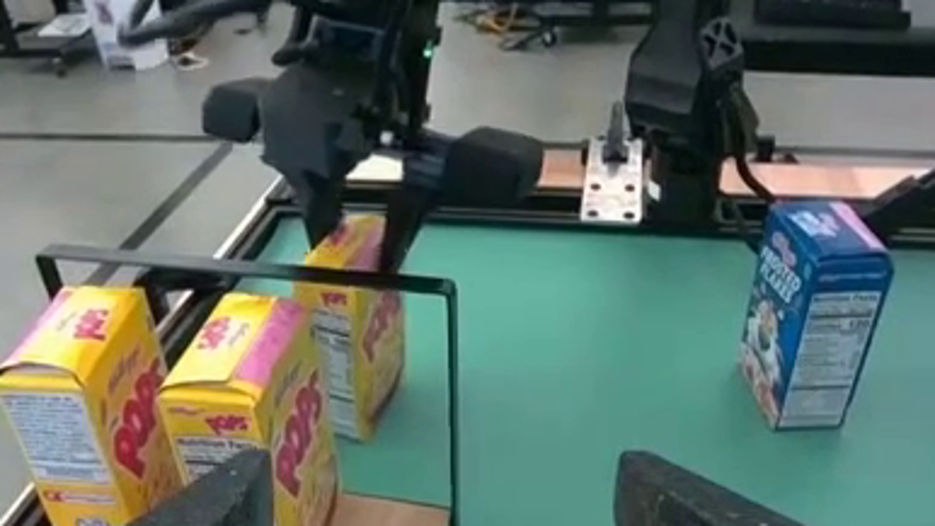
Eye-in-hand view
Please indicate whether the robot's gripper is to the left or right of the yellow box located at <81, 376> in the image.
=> Right
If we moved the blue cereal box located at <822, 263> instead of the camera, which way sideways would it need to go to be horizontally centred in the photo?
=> Left
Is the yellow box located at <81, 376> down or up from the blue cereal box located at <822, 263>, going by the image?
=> Down
